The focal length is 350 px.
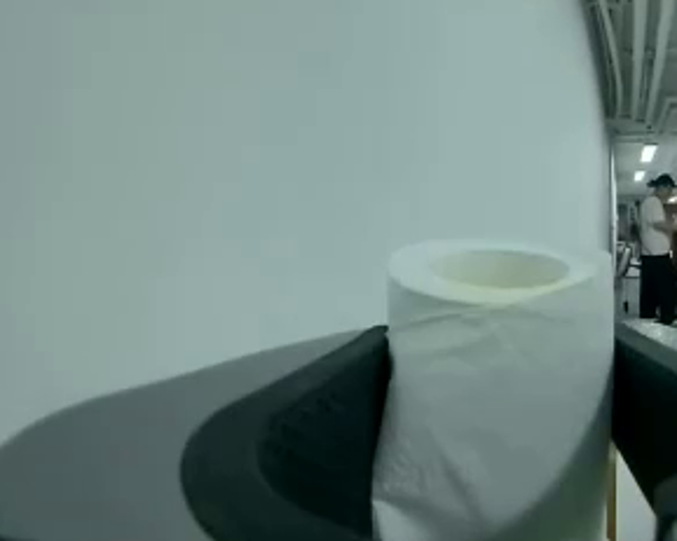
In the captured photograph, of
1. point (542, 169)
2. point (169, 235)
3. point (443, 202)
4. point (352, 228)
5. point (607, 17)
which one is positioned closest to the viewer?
point (169, 235)

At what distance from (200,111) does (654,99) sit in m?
3.69

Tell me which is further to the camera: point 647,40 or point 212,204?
point 647,40

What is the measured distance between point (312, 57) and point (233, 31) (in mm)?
54

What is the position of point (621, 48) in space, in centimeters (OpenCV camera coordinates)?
(190.0, -151.4, 156.9)

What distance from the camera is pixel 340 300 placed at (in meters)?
0.25

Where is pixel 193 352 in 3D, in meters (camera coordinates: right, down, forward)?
(-0.069, 0.039, 0.181)

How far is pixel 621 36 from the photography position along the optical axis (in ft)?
4.72

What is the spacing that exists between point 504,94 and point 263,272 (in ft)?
1.44

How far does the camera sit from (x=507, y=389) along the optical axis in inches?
2.68

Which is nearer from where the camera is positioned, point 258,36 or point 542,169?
point 258,36

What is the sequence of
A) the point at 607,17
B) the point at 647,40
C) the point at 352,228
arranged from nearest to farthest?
the point at 352,228, the point at 607,17, the point at 647,40

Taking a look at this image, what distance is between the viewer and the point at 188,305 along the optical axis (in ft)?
0.58

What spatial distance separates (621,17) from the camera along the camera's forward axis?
4.121 feet

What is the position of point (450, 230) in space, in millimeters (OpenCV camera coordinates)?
(113, -38, 356)

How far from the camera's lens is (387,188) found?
0.887 ft

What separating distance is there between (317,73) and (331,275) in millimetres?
127

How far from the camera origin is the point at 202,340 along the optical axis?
7.26 inches

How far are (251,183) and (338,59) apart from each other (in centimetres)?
10.1

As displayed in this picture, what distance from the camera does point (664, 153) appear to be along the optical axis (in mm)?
3187

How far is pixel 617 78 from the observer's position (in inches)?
72.32

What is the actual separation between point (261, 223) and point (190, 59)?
87 millimetres

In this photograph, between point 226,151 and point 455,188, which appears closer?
point 226,151
